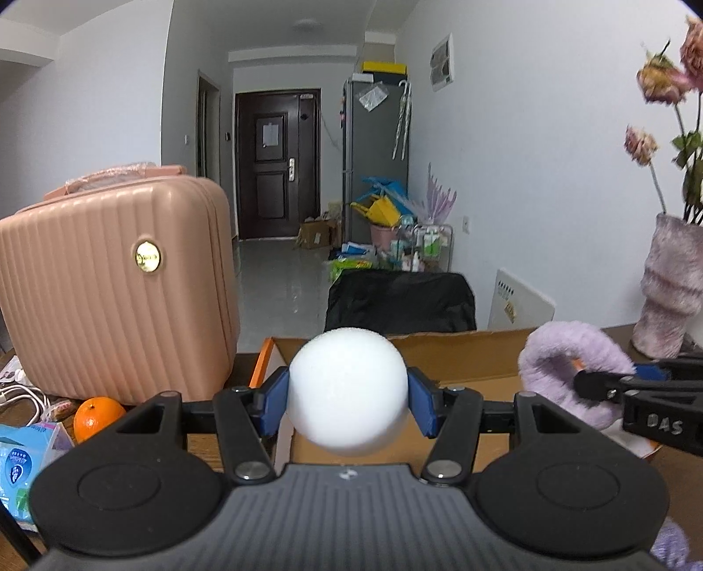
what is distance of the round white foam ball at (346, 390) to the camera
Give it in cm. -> 12.1 centimeters or so.
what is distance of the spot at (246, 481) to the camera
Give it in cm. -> 5.6 centimeters or so.
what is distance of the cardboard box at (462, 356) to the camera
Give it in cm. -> 36.0 centimeters or so.
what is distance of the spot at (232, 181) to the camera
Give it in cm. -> 402.9 centimeters or so.
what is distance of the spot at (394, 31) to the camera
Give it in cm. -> 261.9 centimeters or so.
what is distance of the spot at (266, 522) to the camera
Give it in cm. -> 4.4 centimeters or so.
